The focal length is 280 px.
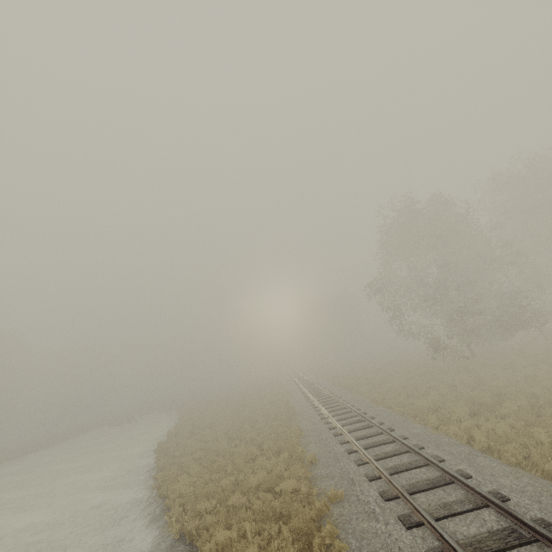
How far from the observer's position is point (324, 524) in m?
7.45

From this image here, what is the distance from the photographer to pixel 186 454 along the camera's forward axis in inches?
678

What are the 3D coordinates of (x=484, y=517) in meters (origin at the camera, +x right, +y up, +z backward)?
(4.50, -5.21, -5.97)

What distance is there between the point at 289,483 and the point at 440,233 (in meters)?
24.9

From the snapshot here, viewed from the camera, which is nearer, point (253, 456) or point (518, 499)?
point (518, 499)

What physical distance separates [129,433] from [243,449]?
28.0 m

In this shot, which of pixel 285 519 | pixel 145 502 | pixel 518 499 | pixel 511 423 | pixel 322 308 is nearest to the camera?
pixel 518 499

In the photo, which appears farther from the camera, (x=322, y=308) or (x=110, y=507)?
(x=322, y=308)

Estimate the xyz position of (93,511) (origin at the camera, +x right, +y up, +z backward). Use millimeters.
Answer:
(-8788, -11365, -13297)

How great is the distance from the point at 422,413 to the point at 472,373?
9.90 metres

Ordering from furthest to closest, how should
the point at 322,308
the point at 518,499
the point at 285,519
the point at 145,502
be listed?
1. the point at 322,308
2. the point at 145,502
3. the point at 285,519
4. the point at 518,499

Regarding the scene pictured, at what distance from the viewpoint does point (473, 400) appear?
14.4m

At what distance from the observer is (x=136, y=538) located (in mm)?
9859

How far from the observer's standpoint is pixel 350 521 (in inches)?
279

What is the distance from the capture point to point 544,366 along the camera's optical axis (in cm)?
1772

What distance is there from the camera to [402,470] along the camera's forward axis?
857 cm

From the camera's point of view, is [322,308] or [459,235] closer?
[459,235]
